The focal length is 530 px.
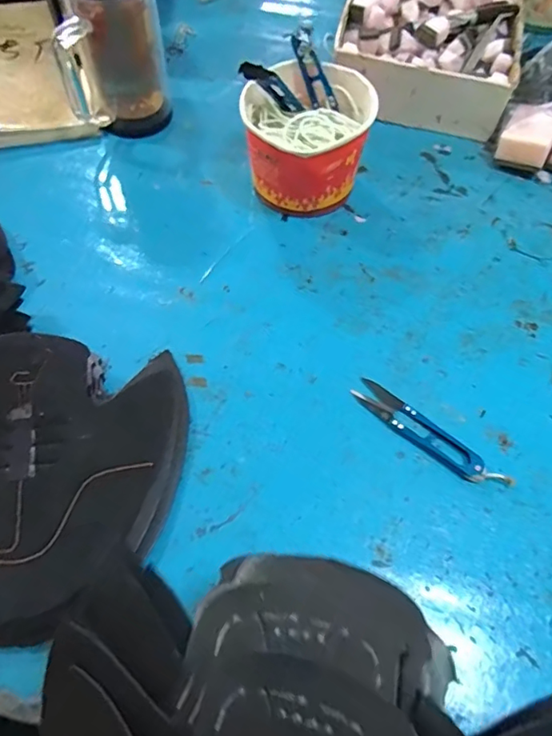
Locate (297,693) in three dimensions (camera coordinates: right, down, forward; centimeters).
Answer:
(0.8, 13.0, 21.2)

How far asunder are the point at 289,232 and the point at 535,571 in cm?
33.2

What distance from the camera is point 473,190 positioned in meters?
0.524

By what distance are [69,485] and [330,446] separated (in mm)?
176

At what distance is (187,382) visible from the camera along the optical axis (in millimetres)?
400

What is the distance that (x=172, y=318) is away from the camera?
1.427 feet

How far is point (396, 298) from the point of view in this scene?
45.1 centimetres

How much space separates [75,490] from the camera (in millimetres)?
339

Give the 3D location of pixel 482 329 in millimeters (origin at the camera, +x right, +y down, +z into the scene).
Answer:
(170, -32, 437)

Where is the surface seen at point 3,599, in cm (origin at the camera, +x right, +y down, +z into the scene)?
(-15.7, 13.4, 30.6)

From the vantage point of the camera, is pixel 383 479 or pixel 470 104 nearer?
pixel 383 479

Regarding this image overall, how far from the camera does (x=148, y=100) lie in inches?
21.43

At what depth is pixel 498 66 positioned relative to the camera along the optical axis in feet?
1.838

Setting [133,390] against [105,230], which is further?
[105,230]

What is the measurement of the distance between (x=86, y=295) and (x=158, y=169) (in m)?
0.165

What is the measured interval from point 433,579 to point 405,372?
0.150 meters

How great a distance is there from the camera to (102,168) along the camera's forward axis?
52.9 cm

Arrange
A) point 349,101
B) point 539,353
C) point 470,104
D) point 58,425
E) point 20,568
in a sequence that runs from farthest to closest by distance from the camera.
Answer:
point 470,104 > point 349,101 > point 539,353 > point 58,425 > point 20,568

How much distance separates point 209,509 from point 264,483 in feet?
0.135

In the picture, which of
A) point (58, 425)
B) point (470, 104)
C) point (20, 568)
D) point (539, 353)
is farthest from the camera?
point (470, 104)

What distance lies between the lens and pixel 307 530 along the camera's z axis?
0.349m

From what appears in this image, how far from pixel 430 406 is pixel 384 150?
29.4cm

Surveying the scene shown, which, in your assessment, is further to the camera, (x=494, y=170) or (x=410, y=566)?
(x=494, y=170)
